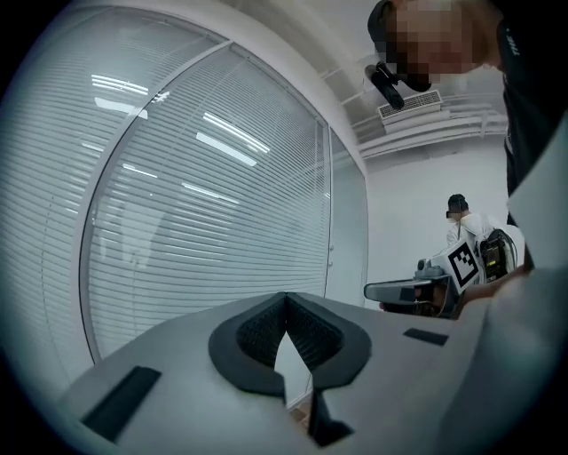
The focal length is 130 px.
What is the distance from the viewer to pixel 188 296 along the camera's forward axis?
347 millimetres

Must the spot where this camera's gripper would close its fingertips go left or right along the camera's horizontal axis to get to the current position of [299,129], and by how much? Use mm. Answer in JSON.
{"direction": "right", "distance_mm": 92}

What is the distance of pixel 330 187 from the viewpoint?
0.97 metres

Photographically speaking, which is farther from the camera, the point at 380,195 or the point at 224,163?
the point at 380,195

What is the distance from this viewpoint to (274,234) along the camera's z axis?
0.59 metres

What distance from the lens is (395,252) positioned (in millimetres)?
1467

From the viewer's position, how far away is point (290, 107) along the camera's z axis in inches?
30.19

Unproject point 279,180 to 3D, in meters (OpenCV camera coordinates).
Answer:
(-0.029, -0.228, 0.638)

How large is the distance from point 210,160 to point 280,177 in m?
0.33

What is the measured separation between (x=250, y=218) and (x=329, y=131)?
4.031 feet

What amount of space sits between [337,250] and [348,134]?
165.9 cm

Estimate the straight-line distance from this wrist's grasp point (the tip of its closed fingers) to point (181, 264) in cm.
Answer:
40.8

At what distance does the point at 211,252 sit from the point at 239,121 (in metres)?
0.58

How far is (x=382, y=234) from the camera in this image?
1.63m

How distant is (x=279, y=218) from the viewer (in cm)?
61.9

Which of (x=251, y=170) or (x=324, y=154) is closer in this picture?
(x=251, y=170)

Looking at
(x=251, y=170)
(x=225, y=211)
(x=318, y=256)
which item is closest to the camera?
(x=225, y=211)

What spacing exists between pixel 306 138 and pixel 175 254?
3.281ft

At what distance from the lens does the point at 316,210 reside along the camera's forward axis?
826 mm

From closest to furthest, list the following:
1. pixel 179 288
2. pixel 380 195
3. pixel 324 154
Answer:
1. pixel 179 288
2. pixel 324 154
3. pixel 380 195

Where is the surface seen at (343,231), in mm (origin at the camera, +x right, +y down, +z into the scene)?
(486, 36, 1068)

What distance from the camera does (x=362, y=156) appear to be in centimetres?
187.6

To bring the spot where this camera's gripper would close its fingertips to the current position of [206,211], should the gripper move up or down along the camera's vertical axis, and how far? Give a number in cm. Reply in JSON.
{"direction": "up", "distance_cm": 10.8}

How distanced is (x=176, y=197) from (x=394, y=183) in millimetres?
2517

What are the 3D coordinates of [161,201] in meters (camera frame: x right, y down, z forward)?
(-0.370, -0.078, 0.317)

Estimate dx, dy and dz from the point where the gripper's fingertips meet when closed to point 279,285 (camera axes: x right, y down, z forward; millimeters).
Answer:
(-35, 218, 480)

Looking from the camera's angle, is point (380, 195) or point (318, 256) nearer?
point (318, 256)
